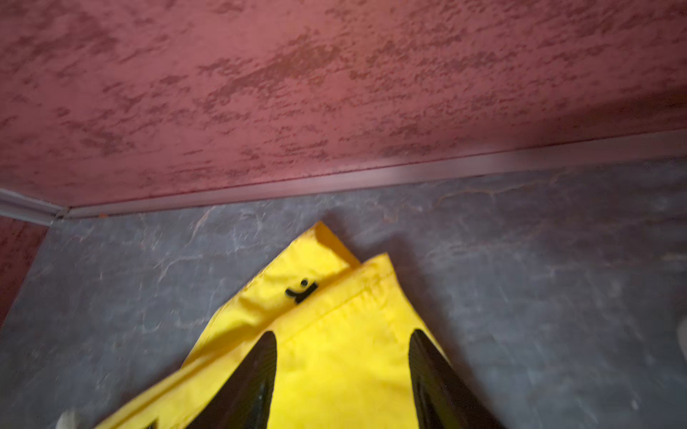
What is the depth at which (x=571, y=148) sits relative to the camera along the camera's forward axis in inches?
7.59

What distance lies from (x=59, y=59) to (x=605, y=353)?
396mm

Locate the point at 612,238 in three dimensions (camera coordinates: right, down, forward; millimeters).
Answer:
(184, 19, 161)

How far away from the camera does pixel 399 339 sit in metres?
0.173

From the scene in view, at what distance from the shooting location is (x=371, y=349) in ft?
0.596

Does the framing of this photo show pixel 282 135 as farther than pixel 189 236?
No

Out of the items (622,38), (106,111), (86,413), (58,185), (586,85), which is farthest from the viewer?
(58,185)

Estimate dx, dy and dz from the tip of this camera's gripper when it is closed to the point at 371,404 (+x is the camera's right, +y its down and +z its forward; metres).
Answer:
(0.024, 0.081, 0.078)

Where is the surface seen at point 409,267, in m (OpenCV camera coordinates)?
(0.059, 0.047, 0.204)

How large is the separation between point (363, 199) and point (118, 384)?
0.344 m

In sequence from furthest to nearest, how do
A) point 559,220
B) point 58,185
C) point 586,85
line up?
point 58,185 → point 559,220 → point 586,85

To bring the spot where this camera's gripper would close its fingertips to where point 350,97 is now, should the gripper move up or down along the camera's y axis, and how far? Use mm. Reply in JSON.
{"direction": "up", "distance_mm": 127}

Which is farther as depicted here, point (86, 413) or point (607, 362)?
point (86, 413)

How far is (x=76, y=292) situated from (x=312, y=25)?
508 mm

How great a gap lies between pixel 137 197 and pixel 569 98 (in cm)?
57.7

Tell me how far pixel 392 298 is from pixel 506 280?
0.084 meters

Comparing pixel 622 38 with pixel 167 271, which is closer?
pixel 622 38

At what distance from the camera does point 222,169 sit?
299 millimetres

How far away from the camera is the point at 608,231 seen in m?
0.163

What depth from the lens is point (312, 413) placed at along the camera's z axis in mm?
184

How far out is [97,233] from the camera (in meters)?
0.407

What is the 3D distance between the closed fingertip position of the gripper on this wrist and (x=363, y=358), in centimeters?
10.7

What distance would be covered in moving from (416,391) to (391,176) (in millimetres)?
183

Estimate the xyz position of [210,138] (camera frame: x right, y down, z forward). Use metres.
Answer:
(-0.127, -0.065, 0.239)

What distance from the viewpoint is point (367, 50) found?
14.3 cm

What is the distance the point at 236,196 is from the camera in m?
0.319

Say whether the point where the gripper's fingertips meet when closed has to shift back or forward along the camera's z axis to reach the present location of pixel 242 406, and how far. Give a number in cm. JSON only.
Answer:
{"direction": "back", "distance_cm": 3.1}
